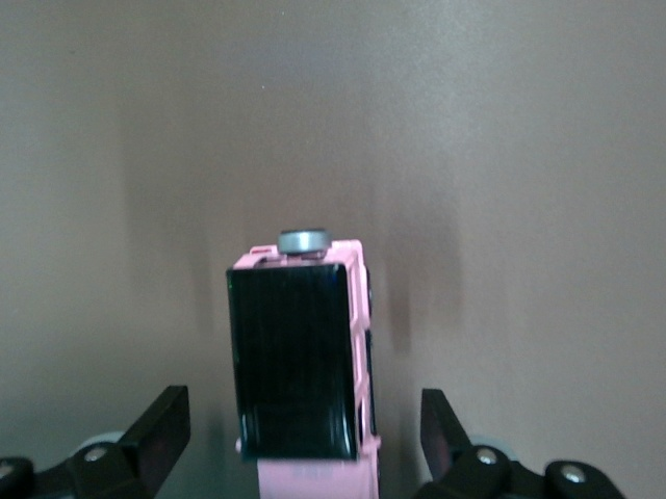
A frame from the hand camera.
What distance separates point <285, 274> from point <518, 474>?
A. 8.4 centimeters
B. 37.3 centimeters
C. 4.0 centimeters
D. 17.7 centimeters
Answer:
A
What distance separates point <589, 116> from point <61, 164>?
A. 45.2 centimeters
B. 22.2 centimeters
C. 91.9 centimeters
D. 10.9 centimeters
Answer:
B
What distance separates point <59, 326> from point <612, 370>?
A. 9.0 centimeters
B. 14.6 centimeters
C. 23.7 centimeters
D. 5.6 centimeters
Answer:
C
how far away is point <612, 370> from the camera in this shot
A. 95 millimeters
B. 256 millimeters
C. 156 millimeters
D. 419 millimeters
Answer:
C
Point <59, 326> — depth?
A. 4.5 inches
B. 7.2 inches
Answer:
B
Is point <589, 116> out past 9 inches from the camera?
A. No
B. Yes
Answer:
A
